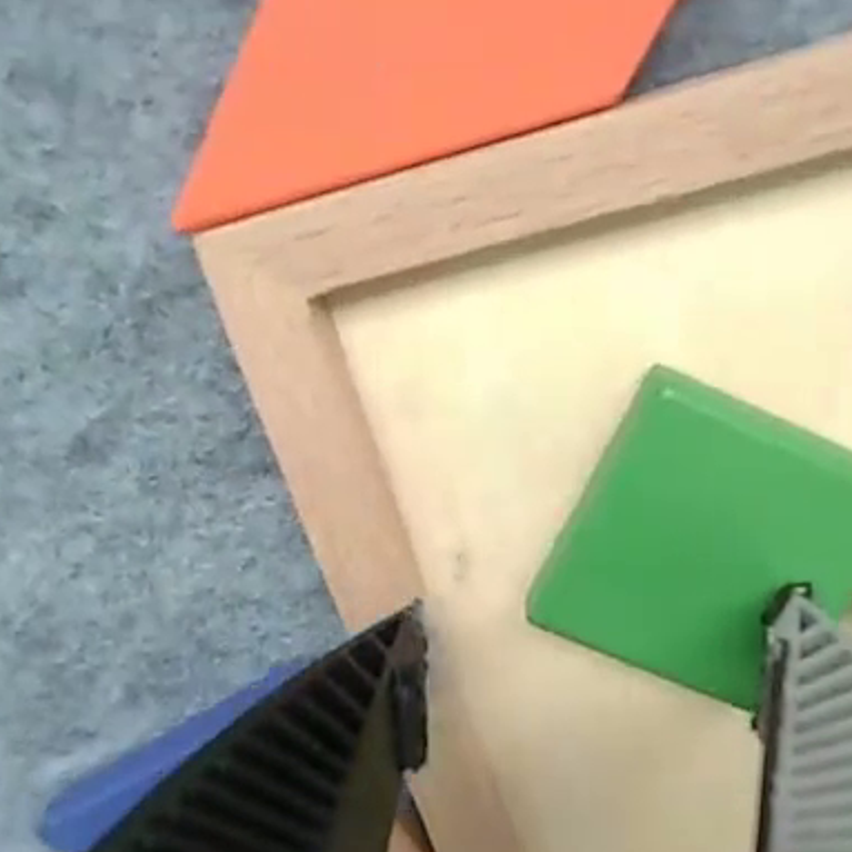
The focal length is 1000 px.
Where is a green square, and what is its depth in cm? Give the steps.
Pixel: (717, 523)
Opposite edges: (585, 487), (847, 610)
Span in pixels = sqrt((847 - 585)**2 + (610 - 487)**2) = 289 px
Actual span ~ 3.5 cm
Depth = focal length * actual span / span in pixels = 1000 * 3.5 / 289 = 12.1 cm
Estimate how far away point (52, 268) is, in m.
0.117
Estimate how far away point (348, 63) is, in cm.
9.9
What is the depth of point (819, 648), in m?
0.109
